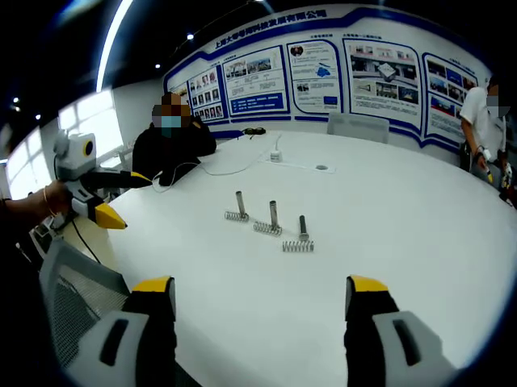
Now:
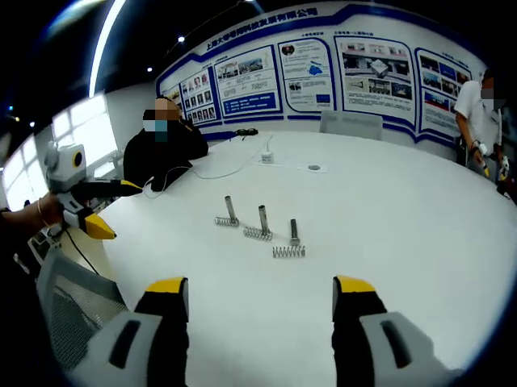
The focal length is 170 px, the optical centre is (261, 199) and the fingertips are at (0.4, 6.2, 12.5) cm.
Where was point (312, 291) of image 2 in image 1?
[320, 286]
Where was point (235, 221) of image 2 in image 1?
[245, 216]
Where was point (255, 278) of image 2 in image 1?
[264, 272]
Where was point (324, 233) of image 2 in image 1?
[332, 230]
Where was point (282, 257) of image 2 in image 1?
[291, 252]
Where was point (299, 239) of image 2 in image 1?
[308, 234]
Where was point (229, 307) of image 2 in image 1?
[236, 301]
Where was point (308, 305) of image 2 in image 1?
[317, 300]
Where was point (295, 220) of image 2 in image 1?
[303, 217]
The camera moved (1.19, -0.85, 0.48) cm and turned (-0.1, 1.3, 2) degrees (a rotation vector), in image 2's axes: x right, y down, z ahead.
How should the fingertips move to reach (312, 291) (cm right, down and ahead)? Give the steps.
Same point in image 1: (320, 286)
Lens distortion: too large to triangulate
Depth by eye ≈ 19.8 cm
Right of the camera ≈ 6.9 cm
Down from the camera ≈ 12.4 cm
From the fingertips = (right, down, depth) - fingertips = (6.9, 12.4, 19.8) - (0.4, 6.2, 12.5) = (6.5, 6.2, 7.3) cm
Would the fingertips close on that exact spot? no
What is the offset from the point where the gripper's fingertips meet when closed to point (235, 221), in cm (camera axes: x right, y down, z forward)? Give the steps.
Same point in image 1: (245, 216)
Lens distortion: small
Without the rotation = (245, 216) rotated by (0.1, -1.3, -2) degrees = (242, 216)
Shift in x = 242 - 235 = 7 px, too small to triangulate
Depth by eye ≈ 34.8 cm
Right of the camera = (x - centre x) * depth / focal length = (235 - 261) * 34.8 / 170 = -5.3 cm
Down from the camera = (y - centre y) * depth / focal length = (221 - 199) * 34.8 / 170 = 4.5 cm
From the fingertips = (right, down, depth) - fingertips = (-5.3, 4.5, 34.8) - (0.4, 6.2, 12.5) = (-5.7, -1.7, 22.3) cm
Would the fingertips close on that exact spot? no
